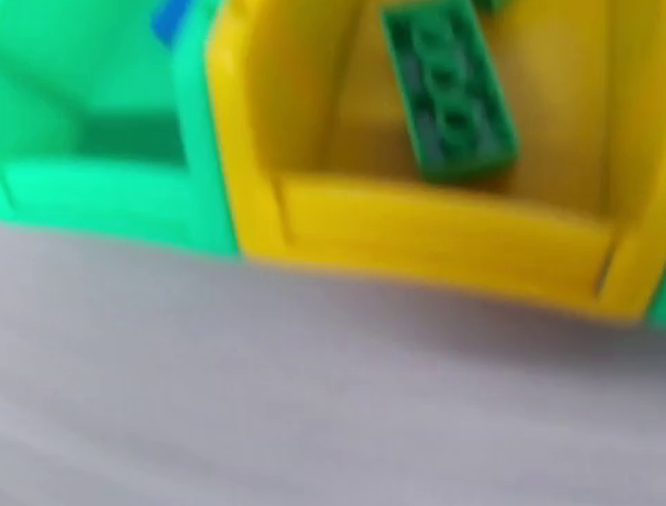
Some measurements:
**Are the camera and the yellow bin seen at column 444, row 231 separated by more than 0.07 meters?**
yes

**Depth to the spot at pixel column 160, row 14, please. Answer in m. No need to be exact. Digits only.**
0.20

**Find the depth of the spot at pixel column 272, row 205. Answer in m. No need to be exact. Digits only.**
0.16

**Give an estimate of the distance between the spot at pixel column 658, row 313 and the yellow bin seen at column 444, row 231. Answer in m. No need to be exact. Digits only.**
0.06

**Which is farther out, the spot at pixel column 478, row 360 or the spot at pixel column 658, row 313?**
spot at pixel column 478, row 360

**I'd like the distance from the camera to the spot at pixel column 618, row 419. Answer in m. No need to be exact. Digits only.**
0.17

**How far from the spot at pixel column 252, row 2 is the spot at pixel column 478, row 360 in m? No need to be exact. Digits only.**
0.13

